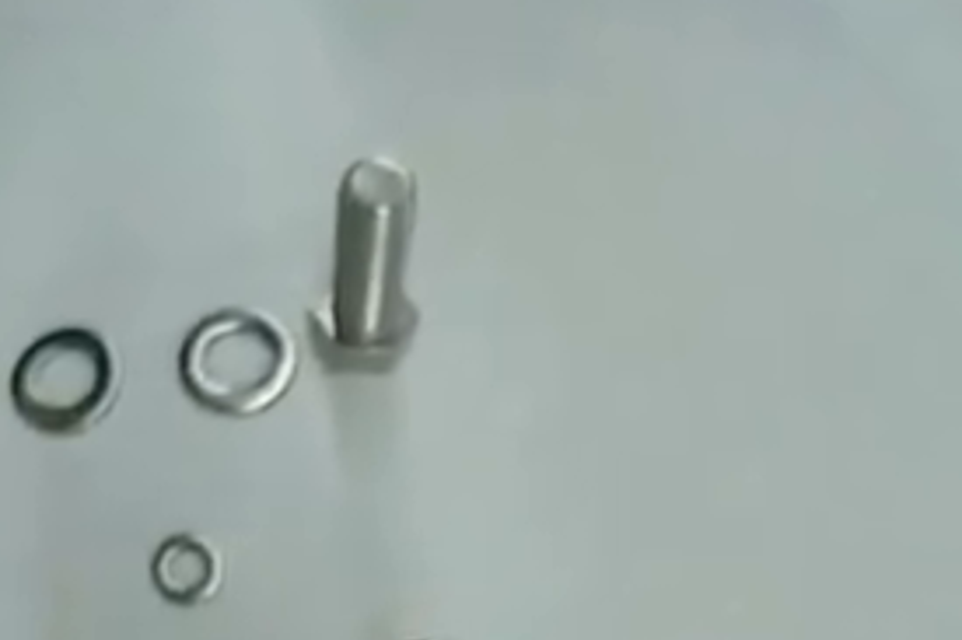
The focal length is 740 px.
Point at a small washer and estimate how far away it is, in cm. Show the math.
Position in the image: (236, 323)
Opposite edges: (180, 361), (295, 361)
Size in the image = 295 − 180 = 115 px
Real size ≈ 3.6 cm
Distance from the camera = focal length × real size ÷ size in the image = 740 × 3.6 ÷ 115 = 23.2 cm
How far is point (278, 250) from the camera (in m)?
0.246
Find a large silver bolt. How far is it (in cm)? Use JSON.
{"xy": [365, 323], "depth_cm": 21.2}
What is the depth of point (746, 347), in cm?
24.3
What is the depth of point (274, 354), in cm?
22.5
